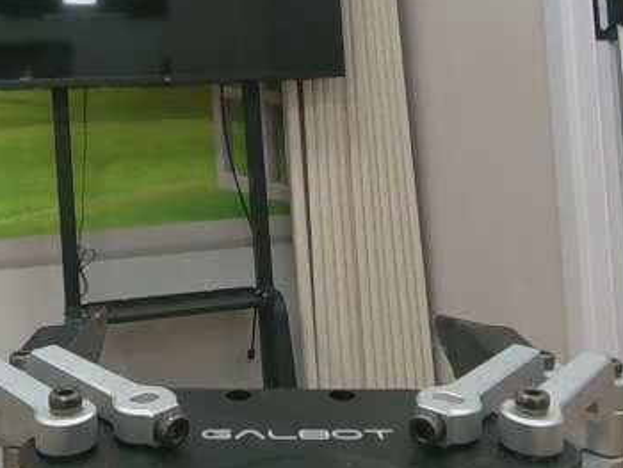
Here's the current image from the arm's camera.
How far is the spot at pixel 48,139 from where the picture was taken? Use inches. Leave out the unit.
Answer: 72.7
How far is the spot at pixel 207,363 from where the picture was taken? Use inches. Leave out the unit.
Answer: 80.0
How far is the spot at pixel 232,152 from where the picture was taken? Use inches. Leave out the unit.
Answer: 79.1
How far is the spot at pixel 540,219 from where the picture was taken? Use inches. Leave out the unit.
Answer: 62.8
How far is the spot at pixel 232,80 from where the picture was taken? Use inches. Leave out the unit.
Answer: 69.3
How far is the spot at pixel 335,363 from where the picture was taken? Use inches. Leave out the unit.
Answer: 78.4
